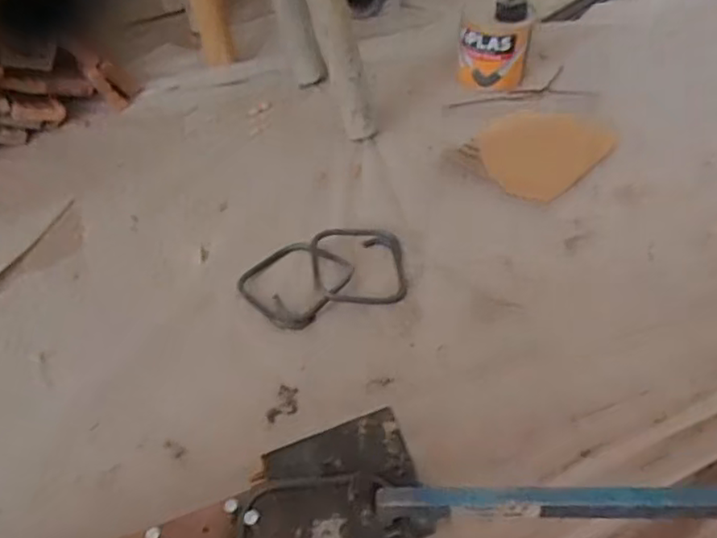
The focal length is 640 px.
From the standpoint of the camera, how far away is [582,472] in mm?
516

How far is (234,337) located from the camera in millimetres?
614

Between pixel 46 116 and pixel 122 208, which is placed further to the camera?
pixel 46 116

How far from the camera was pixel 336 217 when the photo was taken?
2.320 ft

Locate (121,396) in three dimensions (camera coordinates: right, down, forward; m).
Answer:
(-0.217, 0.117, 0.587)

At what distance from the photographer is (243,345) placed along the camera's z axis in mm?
607

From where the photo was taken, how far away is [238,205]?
0.737 metres

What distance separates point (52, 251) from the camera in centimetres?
70.5

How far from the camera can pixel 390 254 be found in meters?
0.671

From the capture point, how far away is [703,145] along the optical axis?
30.83 inches

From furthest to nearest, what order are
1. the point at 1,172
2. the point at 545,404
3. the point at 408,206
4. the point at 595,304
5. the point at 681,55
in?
1. the point at 681,55
2. the point at 1,172
3. the point at 408,206
4. the point at 595,304
5. the point at 545,404

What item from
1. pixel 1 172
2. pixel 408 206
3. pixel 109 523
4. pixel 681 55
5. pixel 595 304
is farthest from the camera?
pixel 681 55

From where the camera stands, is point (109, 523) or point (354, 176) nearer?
point (109, 523)

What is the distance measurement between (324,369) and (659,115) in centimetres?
54.7

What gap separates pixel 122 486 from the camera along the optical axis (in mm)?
529

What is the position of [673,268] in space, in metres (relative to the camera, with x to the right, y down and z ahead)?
(0.323, 0.000, 0.659)

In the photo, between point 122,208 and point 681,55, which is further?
point 681,55

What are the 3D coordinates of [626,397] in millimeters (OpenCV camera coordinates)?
(233, 112, 559)

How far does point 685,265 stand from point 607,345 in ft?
0.471

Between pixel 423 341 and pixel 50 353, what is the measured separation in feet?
1.183

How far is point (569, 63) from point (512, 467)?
1.954 feet

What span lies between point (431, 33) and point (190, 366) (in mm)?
669

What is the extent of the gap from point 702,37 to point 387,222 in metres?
0.600
